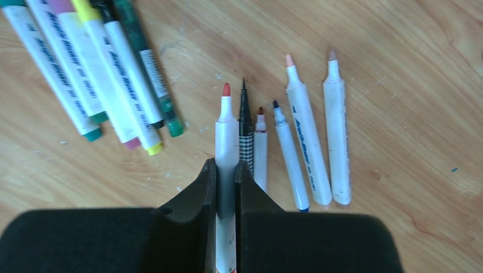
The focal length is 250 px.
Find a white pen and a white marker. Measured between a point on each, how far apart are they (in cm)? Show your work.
White pen: pixel (82, 125), depth: about 16.8 cm
White marker: pixel (334, 88), depth: about 14.9 cm
Difference in the image plane: about 16.8 cm
Depth difference = 16.8 - 14.9 = 1.9 cm
Straight-line distance = sqrt(difference in the image plane^2 + depth difference^2) = sqrt(16.8^2 + 1.9^2) = 16.9 cm
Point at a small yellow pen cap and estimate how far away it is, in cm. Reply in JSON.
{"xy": [87, 12], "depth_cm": 14.5}
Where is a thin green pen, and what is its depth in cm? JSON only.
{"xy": [173, 123], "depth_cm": 16.8}
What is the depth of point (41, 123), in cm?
18.2
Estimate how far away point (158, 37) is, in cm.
15.6
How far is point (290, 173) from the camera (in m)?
0.17
